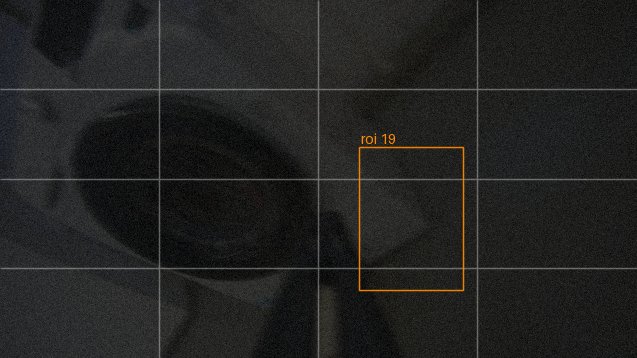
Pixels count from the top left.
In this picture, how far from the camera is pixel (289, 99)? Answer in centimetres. 40.8cm
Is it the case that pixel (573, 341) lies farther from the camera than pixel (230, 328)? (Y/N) N
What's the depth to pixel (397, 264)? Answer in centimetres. 59.0cm
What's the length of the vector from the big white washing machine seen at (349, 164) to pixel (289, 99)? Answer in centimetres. 15.5cm
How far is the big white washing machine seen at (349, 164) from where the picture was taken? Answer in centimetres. 45.1cm
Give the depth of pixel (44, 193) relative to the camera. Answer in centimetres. 48.5cm
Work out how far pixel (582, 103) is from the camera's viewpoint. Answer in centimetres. 45.7cm
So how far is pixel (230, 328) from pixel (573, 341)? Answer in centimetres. 113.0cm
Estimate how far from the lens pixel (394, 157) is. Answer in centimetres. 73.5cm
